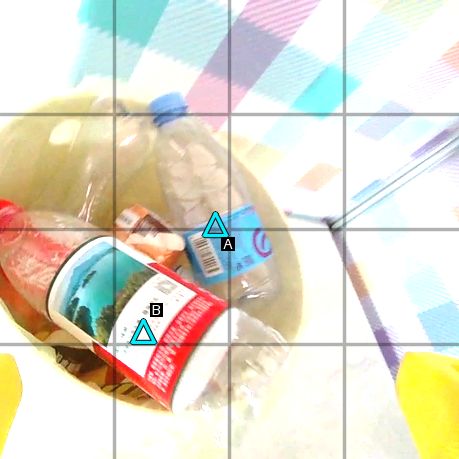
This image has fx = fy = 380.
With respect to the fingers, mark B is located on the left.
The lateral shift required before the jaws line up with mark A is 8 mm right.
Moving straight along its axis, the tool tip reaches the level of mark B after 76 mm.
